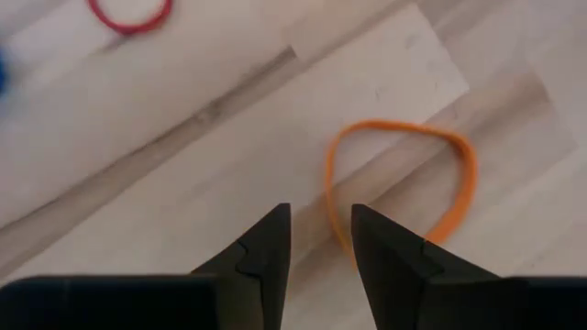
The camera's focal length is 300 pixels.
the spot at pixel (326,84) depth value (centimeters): 11.5
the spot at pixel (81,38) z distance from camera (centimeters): 11.0
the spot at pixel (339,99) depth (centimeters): 11.5
